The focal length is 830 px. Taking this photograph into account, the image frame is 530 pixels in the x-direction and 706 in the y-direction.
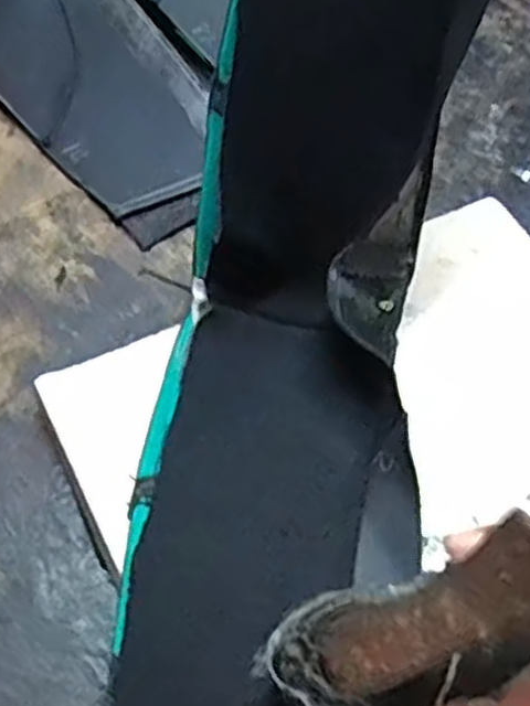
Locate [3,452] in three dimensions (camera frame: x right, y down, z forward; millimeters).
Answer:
(-105, 40, 332)

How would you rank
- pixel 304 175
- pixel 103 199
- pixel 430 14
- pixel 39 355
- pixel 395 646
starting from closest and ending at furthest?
pixel 395 646
pixel 430 14
pixel 304 175
pixel 39 355
pixel 103 199

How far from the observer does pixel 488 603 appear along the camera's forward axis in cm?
18.3

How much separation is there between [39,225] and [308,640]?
0.255 meters

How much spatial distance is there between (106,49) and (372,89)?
0.187 metres

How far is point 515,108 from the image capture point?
0.439 metres

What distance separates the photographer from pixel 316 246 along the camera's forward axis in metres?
0.309

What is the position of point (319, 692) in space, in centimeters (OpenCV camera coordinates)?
(1.3, 8.4, 20.6)

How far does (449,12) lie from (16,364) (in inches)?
8.68

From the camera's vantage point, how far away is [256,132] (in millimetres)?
298

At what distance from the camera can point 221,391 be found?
1.006 feet

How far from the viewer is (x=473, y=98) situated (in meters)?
0.443

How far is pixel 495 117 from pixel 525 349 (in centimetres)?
15.6

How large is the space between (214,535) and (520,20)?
1.190 ft

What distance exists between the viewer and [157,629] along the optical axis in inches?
10.54

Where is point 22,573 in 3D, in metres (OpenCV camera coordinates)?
(-0.090, 0.082, 0.309)

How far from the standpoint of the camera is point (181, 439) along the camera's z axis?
296mm

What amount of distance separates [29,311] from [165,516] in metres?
0.133

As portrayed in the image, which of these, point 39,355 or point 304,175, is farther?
point 39,355

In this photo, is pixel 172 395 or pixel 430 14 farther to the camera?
pixel 172 395

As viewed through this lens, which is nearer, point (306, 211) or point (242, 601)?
point (242, 601)

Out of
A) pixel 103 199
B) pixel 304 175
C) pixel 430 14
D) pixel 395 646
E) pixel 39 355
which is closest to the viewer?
pixel 395 646

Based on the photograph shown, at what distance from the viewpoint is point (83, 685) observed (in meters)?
0.290
